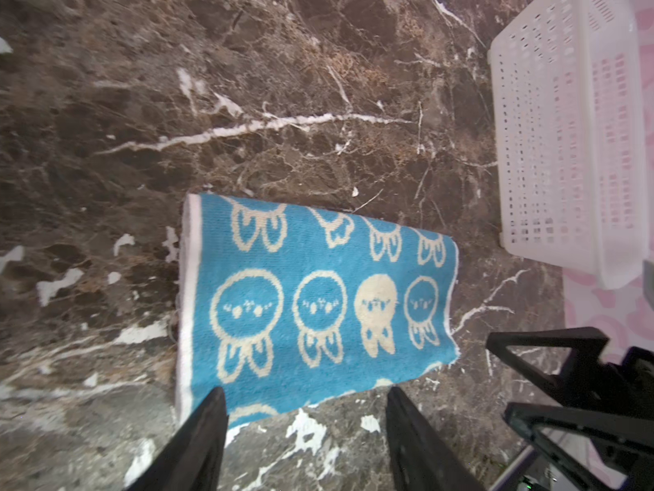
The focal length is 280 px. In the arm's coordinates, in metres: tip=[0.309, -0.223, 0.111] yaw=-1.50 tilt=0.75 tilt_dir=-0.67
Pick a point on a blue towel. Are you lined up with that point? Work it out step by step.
Blue towel: pixel (316, 293)
Spot straight below the gripper: (222, 341)
Offset right in the picture ≈ 0.068 m
Offset up in the picture ≈ 0.024 m
Picture right, in the arm's axes = (cos(yaw), sin(yaw)) = (cos(-1.50), sin(-1.50)) = (0.071, -0.997)
Picture up, in the arm's axes = (-sin(yaw), cos(yaw)) = (0.997, 0.071)
Move = offset right × picture right + offset up × picture up = 0.068 × (0.071, -0.997) + 0.024 × (0.997, 0.071) = (0.029, -0.066) m
Target = tip + move = (0.309, -0.223) + (0.029, -0.066) = (0.338, -0.289) m
Length of the move = √(0.029² + (-0.066)²) = 0.072 m
Lined up (within 0.02 m)? 0.072 ≥ 0.02, so no
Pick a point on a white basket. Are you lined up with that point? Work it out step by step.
White basket: pixel (564, 55)
Spot straight below the gripper: (222, 341)
Offset right in the picture ≈ 0.342 m
Offset up in the picture ≈ 0.255 m
Picture right, in the arm's axes = (cos(yaw), sin(yaw)) = (cos(-1.50), sin(-1.50)) = (0.071, -0.997)
Picture up, in the arm's axes = (-sin(yaw), cos(yaw)) = (0.997, 0.071)
Move = offset right × picture right + offset up × picture up = 0.342 × (0.071, -0.997) + 0.255 × (0.997, 0.071) = (0.279, -0.323) m
Target = tip + move = (0.309, -0.223) + (0.279, -0.323) = (0.588, -0.546) m
Length of the move = √(0.279² + (-0.323)²) = 0.427 m
Lined up (within 0.02 m)? 0.427 ≥ 0.02, so no
